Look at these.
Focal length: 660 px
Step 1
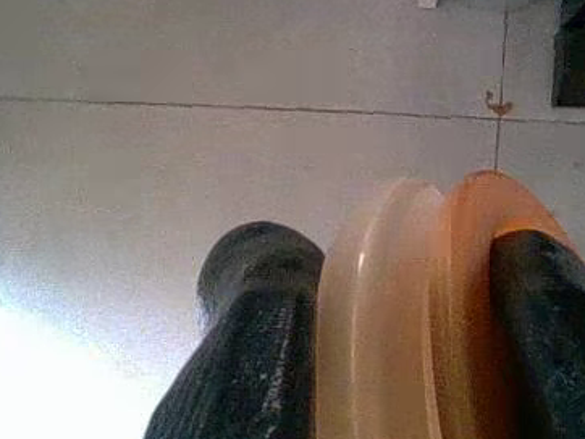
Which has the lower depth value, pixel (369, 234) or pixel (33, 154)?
pixel (369, 234)
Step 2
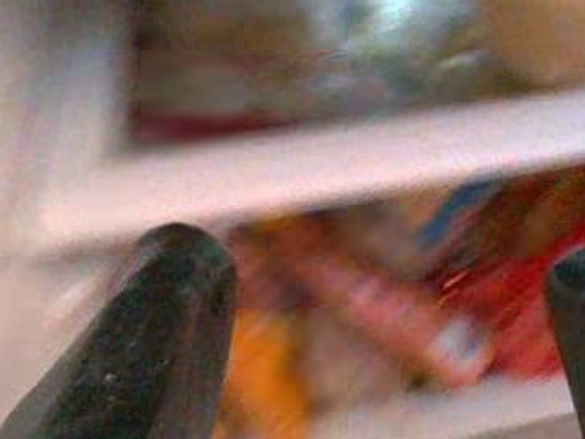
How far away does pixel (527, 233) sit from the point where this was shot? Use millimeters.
376 millimetres
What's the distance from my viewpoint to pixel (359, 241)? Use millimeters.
375 millimetres
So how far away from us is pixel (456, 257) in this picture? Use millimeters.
390 millimetres
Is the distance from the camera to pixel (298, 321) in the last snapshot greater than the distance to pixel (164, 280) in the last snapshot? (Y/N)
Y
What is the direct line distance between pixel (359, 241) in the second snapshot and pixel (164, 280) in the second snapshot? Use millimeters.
297 millimetres
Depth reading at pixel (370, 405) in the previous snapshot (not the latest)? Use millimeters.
70 millimetres
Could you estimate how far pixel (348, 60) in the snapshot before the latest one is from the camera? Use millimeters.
663 millimetres
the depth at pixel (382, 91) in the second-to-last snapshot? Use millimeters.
658 millimetres
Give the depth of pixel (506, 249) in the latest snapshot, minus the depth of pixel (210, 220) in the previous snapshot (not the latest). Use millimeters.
-313 millimetres
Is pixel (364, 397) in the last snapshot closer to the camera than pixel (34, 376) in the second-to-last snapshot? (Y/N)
Y
